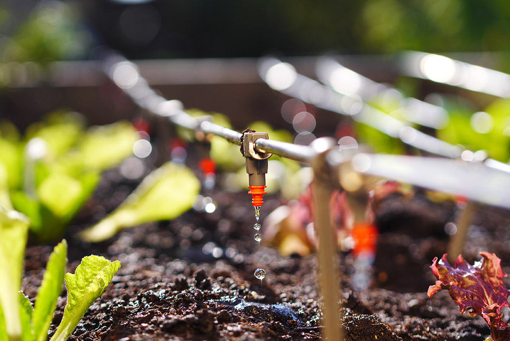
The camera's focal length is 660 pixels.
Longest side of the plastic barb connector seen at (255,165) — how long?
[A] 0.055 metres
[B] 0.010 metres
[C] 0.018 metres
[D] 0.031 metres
[D]
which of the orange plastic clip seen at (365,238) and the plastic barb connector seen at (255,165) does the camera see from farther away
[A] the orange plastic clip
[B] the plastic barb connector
[A]
